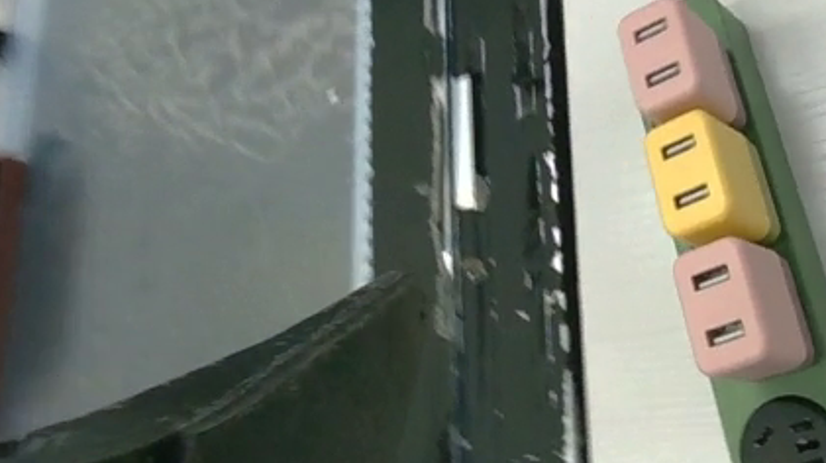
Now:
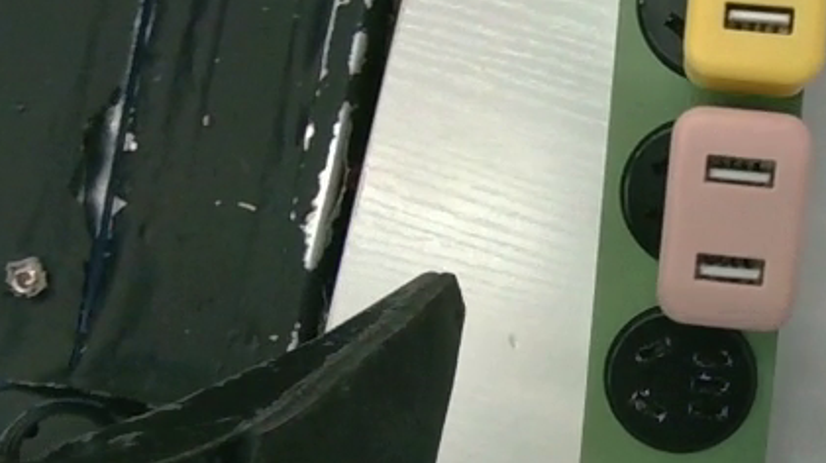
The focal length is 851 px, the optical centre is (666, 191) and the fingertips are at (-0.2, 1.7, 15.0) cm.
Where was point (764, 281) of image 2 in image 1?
[746, 332]
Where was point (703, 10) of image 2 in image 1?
[665, 206]
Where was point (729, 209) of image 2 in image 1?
[714, 300]
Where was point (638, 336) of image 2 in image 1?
[751, 431]
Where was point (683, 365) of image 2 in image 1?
[786, 439]
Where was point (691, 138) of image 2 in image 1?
[680, 271]
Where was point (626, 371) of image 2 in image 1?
[753, 458]
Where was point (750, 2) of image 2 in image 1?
[685, 191]
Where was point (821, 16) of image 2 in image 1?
[723, 180]
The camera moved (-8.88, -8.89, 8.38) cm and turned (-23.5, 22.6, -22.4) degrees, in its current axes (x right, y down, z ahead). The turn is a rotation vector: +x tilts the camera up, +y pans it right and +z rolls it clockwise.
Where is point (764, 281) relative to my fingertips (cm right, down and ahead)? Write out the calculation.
Match in image 1: (746, 332)
Lens distortion: small
With the camera's turn undone = (746, 332) rotated by (23.5, -22.6, 22.4) degrees = (412, -69)
Disparity in x = 412 - 764 = -352 px
Pixels from centre = 412 - 666 = -254 px
Depth = (focal length · move right - pixels from centre · move ahead) / disparity = (851 · (-8.88) - (-254) · 8.38) / (-352) = (-7556.88 - (-2128.52)) / (-352) = -5428.36 / (-352) = 15.4 cm
Right of the camera = (x - centre x) · depth / focal length = (764 - 666) · 15.4 / 851 = 1.8 cm
Down from the camera = (y - centre y) · depth / focal length = (281 - 191) · 15.4 / 851 = 1.6 cm
From the fingertips = (right, down, depth) - fingertips = (1.8, 1.6, 15.4) - (-0.2, 1.7, 15.0) = (2.0, -0.1, 0.4) cm
Between the fingers? yes
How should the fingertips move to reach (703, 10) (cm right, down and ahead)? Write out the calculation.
Match in image 1: (665, 206)
Lens distortion: small
With the camera's turn undone = (665, 206) rotated by (23.5, -22.6, 22.4) degrees = (370, -248)
Disparity in x = 370 - 703 = -333 px
Pixels from centre = 370 - 666 = -296 px
Depth = (focal length · move right - pixels from centre · move ahead) / disparity = (851 · (-8.88) - (-296) · 8.38) / (-333) = (-7556.88 - (-2480.48)) / (-333) = -5076.4 / (-333) = 15.2 cm
Right of the camera = (x - centre x) · depth / focal length = (703 - 666) · 15.2 / 851 = 0.7 cm
Down from the camera = (y - centre y) · depth / focal length = (10 - 191) · 15.2 / 851 = -3.2 cm
From the fingertips = (right, down, depth) - fingertips = (0.7, -3.2, 15.2) - (-0.2, 1.7, 15.0) = (0.9, -4.9, 0.2) cm
Between the fingers? no
